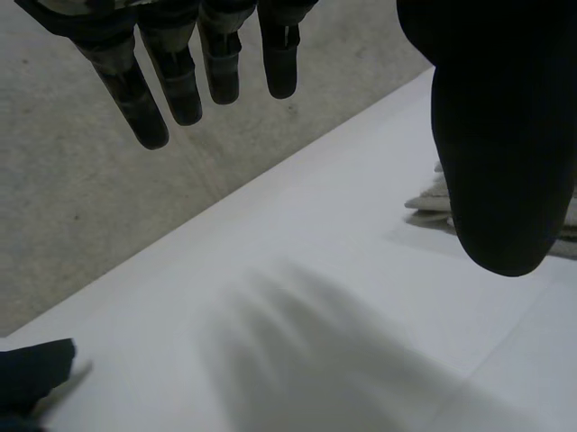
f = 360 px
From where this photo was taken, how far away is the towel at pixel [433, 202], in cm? 25.7cm
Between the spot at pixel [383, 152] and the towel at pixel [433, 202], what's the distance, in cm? 20.5cm
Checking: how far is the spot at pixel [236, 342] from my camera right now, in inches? 9.7in
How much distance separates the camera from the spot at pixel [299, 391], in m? 0.186m
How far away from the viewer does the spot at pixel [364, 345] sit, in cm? 19.5cm
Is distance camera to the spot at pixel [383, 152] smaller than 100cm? Yes
